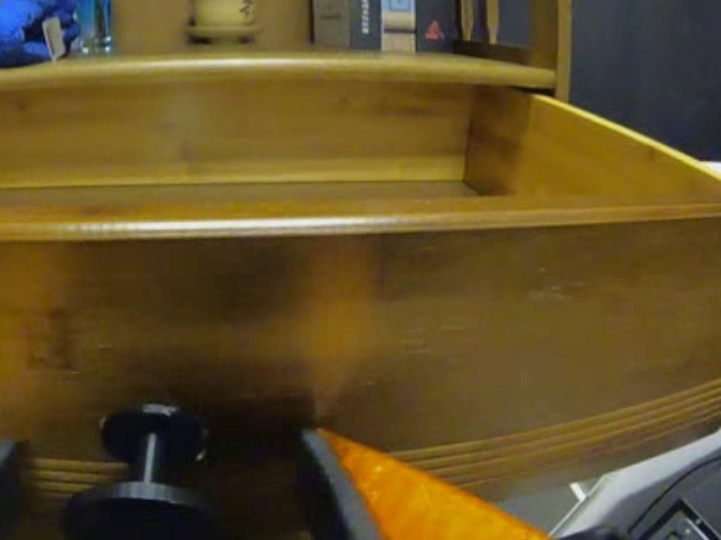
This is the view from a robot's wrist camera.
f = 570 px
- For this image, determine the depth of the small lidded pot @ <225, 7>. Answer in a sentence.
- It's roughly 54.0 cm from the lens.
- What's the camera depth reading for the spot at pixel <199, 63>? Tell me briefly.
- Estimated at 32.5 cm.
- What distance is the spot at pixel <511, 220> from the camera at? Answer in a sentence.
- It's about 14.8 cm away.
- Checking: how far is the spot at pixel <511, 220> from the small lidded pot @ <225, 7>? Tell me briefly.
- Roughly 52.3 cm.
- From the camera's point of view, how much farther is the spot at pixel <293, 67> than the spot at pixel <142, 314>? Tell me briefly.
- Looks like 20.6 cm.
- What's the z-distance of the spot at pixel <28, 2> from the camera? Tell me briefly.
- 32.0 cm or so.
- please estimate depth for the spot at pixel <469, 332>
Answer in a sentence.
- The depth is 16.4 cm.
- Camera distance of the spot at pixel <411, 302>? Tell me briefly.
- Estimated at 15.2 cm.
